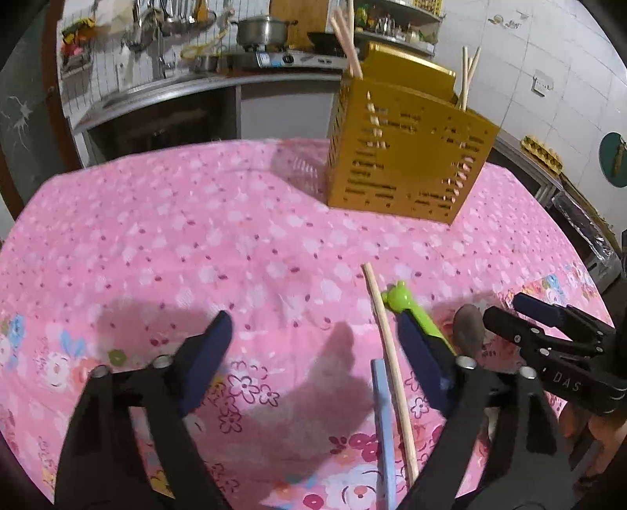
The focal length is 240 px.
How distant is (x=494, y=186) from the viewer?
0.36 m

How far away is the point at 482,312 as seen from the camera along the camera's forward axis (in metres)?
0.17

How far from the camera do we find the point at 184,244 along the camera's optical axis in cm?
18.0

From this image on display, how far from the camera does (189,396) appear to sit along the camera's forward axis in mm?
62

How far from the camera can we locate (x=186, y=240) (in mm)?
183

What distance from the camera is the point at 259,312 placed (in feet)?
0.50

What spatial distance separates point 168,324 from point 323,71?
1173mm

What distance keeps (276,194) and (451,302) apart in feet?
0.63

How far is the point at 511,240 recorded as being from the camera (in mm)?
250

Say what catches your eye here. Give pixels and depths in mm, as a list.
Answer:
- yellow slotted utensil holder (403, 156): 193 mm
- green frog-headed utensil (398, 298): 163 mm
- dark brown spoon bowl (468, 327): 153 mm
- blue flat handle (382, 411): 116 mm
- pink flowered tablecloth (195, 243): 183 mm
- loose wooden chopstick (387, 345): 144 mm

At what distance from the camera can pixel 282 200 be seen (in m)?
0.23

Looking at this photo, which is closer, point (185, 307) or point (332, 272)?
point (185, 307)

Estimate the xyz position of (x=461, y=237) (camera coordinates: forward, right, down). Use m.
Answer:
(0.233, 0.165, -0.014)

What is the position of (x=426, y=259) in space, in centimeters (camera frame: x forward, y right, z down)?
(20.4, 10.3, 0.8)

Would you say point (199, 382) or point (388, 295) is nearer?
point (199, 382)

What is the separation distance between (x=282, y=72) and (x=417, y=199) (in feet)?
2.91

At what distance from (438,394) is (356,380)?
7.5 cm

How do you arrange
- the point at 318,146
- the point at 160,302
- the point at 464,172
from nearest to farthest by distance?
the point at 160,302 < the point at 464,172 < the point at 318,146
